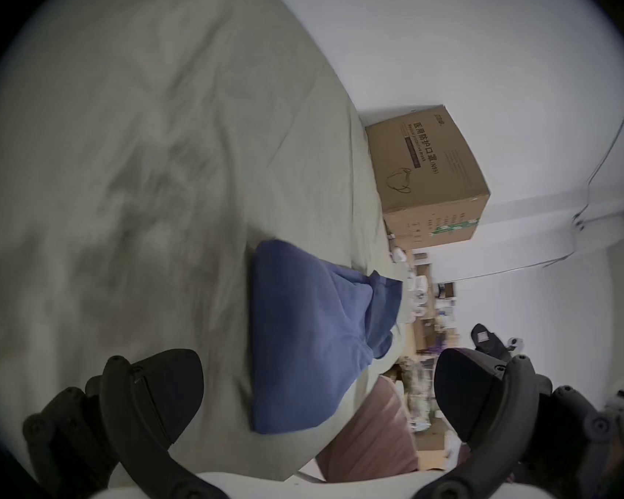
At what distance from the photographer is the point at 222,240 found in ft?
0.444

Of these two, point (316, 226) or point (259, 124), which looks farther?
point (316, 226)

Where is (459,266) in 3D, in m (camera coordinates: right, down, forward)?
(2.050, 0.235, 2.432)

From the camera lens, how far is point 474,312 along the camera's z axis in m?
2.202

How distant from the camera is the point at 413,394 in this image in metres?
1.112

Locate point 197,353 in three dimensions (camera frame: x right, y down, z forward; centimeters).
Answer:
(-6.7, 5.9, 9.9)

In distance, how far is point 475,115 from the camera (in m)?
0.822

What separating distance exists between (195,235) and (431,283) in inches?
79.69

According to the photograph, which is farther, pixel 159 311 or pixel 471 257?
pixel 471 257

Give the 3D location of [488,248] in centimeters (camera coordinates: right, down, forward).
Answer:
(247.3, -2.2, 223.8)

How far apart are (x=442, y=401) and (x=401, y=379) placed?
5.001ft

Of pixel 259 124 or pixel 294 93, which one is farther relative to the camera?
pixel 294 93

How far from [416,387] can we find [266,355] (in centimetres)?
153.9

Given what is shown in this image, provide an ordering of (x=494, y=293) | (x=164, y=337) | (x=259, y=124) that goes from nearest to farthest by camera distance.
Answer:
(x=164, y=337) → (x=259, y=124) → (x=494, y=293)

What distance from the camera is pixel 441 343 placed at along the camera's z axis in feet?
4.984

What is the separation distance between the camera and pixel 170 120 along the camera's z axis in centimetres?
10.4

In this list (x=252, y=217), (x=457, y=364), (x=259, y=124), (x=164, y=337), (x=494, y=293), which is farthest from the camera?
(x=494, y=293)

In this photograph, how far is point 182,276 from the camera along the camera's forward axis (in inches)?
4.09

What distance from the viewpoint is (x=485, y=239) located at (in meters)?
2.185

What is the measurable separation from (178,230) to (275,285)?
7.7 centimetres

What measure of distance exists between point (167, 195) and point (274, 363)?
0.134 m

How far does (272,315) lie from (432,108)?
1.317 metres

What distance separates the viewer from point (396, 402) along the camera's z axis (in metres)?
0.410
